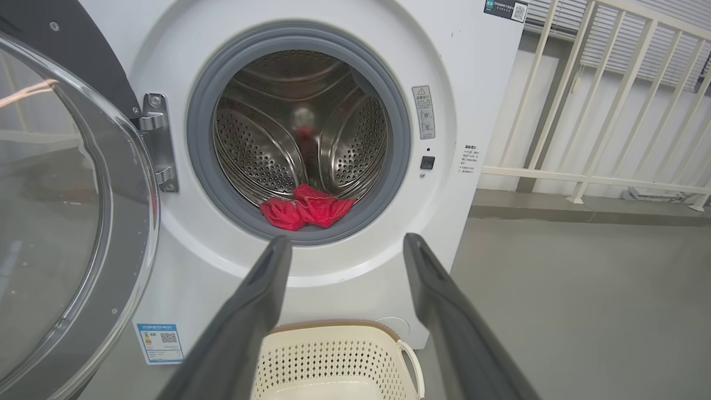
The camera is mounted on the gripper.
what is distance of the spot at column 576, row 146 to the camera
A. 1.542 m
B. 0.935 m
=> A. 1.542 m
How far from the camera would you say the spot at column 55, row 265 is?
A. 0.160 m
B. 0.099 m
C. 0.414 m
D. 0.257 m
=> D. 0.257 m
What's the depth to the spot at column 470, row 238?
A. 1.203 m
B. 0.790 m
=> A. 1.203 m
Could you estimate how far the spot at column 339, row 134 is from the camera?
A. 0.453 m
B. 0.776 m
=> B. 0.776 m
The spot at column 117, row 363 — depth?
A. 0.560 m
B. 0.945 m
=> A. 0.560 m
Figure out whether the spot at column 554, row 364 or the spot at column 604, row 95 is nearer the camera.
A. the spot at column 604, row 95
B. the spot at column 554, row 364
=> B. the spot at column 554, row 364
